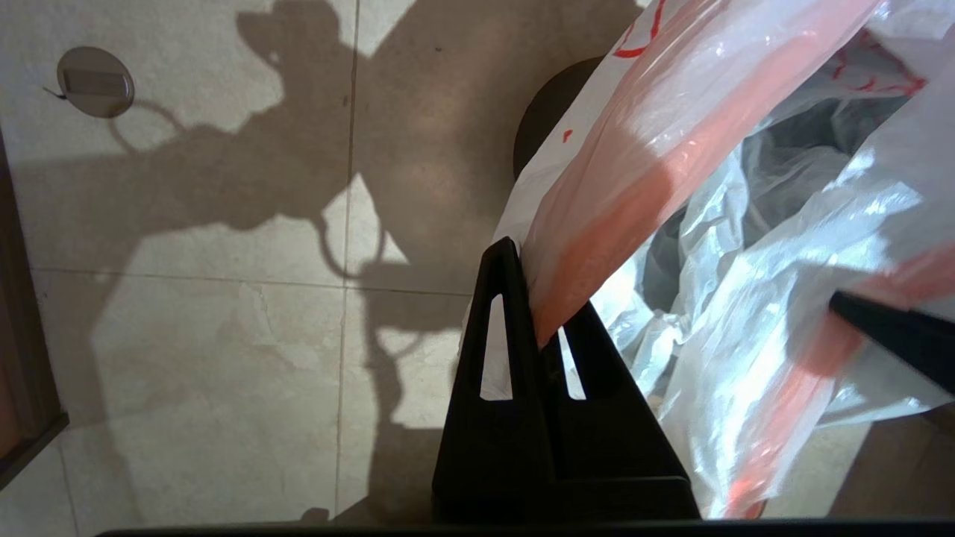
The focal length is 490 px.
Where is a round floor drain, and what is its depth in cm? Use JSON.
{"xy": [95, 81], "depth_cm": 44.4}
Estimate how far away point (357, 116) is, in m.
0.487
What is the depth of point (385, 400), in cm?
60.5
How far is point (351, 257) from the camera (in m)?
0.536
